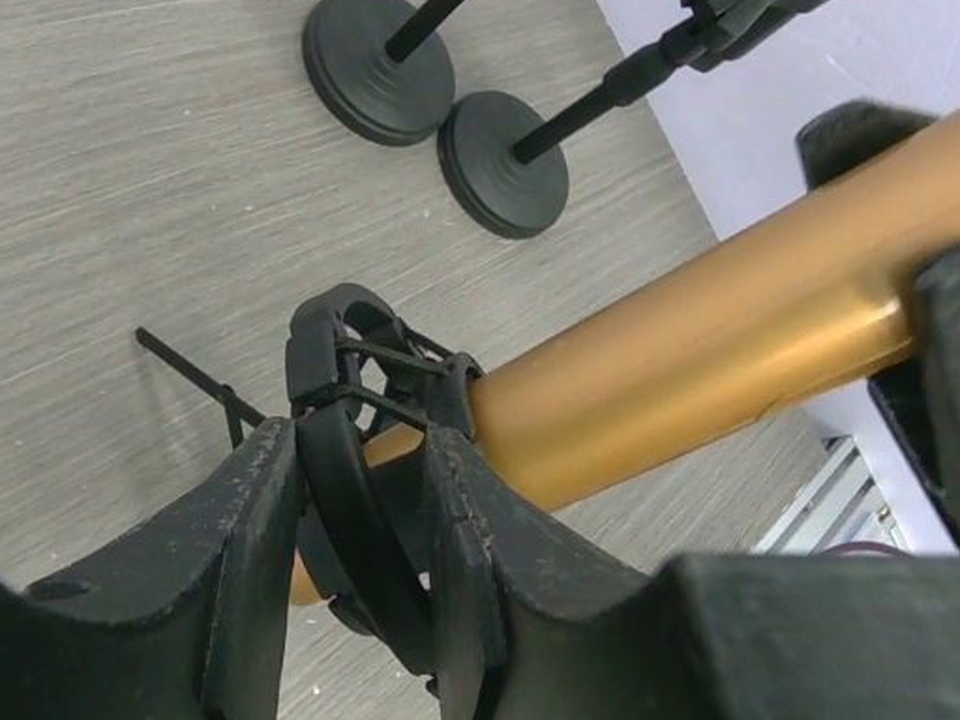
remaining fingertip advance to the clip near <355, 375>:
1.4 centimeters
